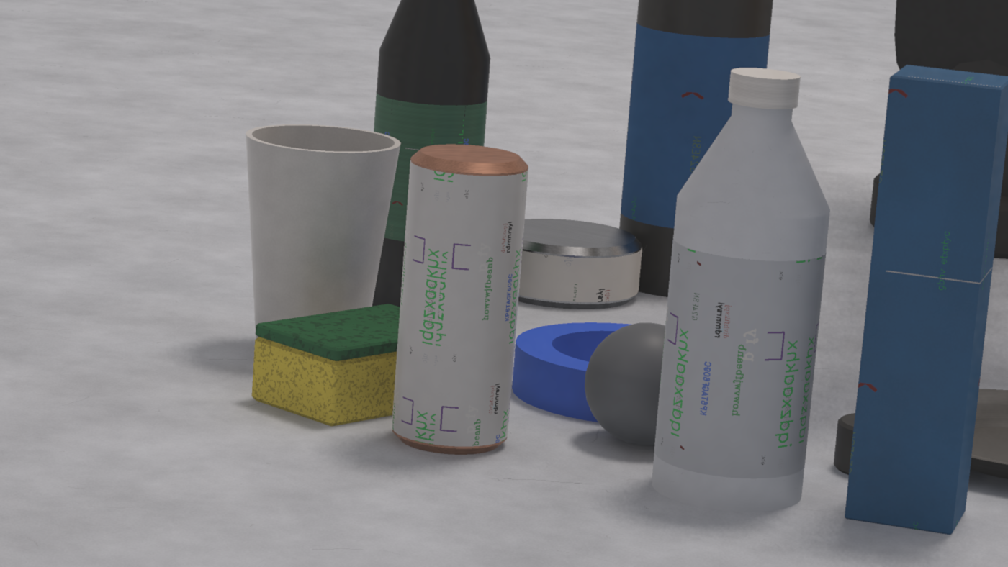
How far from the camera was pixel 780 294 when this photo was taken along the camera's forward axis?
1313 millimetres

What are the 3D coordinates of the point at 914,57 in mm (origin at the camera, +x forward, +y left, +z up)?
(1950, -260, 143)

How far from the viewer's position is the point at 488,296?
137.0cm

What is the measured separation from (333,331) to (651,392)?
0.16 meters

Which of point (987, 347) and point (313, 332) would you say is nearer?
point (313, 332)

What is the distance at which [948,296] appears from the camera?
4.270 feet

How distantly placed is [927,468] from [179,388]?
36.8 centimetres

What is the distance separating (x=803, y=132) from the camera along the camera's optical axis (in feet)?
7.74

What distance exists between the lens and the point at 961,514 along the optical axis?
1.34 meters

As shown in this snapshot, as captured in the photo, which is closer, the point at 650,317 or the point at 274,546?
the point at 274,546

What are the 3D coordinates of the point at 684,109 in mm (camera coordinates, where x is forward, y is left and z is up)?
(1722, -101, 97)

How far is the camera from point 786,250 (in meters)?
1.31

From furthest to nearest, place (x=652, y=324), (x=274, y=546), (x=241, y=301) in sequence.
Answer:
(x=241, y=301) > (x=652, y=324) > (x=274, y=546)

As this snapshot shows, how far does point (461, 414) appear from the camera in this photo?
137.9 cm

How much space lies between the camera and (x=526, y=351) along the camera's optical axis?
1489 mm

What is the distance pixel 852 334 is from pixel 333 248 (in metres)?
0.33

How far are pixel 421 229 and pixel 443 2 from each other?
286mm
